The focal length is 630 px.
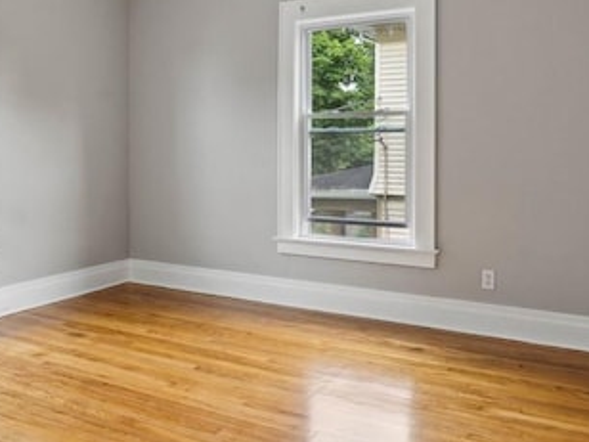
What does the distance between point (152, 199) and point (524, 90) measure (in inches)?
114

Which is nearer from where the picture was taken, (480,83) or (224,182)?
(480,83)

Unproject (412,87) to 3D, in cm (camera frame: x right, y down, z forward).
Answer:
(74, -85, 398)

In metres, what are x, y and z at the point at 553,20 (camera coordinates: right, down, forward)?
(1.43, -1.12, 3.52)

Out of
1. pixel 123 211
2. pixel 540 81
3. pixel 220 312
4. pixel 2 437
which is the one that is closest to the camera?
pixel 2 437

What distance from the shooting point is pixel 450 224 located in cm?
392

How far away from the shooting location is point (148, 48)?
494 centimetres

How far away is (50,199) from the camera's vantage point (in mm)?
4429

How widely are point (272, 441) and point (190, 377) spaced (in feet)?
2.52

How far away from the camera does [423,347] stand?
11.8 ft

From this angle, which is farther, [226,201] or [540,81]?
[226,201]

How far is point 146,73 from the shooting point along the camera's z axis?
16.3 feet

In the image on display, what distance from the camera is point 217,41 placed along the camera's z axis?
15.2 feet

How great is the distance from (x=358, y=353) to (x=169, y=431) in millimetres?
1310

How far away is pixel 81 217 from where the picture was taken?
470 centimetres

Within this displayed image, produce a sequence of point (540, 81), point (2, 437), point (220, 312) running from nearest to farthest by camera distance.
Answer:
point (2, 437) → point (540, 81) → point (220, 312)

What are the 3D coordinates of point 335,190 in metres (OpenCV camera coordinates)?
(0.28, -0.22, 4.39)

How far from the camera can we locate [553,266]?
3.65m

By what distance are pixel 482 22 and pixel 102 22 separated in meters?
2.82

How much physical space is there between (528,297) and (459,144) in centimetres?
97

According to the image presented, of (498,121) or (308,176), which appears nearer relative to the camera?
(498,121)

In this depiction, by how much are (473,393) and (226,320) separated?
1.70 m

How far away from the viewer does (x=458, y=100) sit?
3.83 metres
